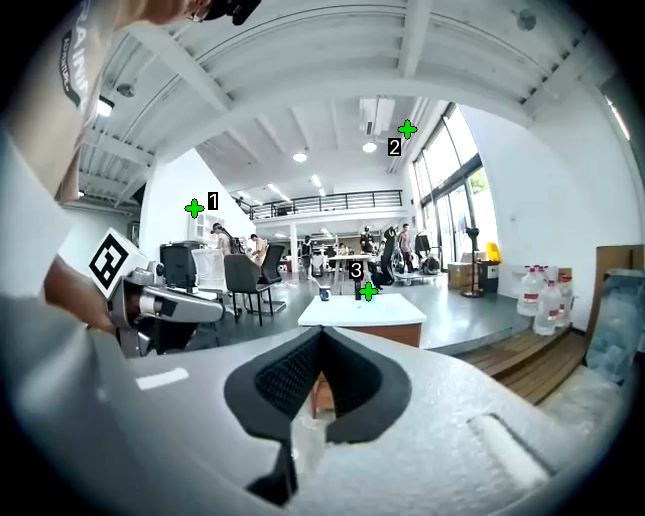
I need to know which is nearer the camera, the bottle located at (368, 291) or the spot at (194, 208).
bottle located at (368, 291)
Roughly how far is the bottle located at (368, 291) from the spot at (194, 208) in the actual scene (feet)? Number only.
13.2
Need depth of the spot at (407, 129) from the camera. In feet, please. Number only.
11.7
